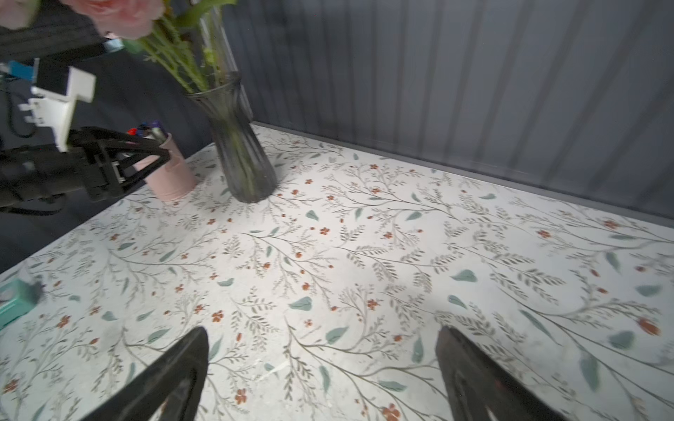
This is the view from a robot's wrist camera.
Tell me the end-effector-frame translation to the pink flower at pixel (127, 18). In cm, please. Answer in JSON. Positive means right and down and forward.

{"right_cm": -17.8, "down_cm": -13.4, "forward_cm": 19.2}

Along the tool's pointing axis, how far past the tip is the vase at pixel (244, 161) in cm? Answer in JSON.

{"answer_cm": 36.3}

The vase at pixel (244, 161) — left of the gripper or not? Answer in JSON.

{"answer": true}

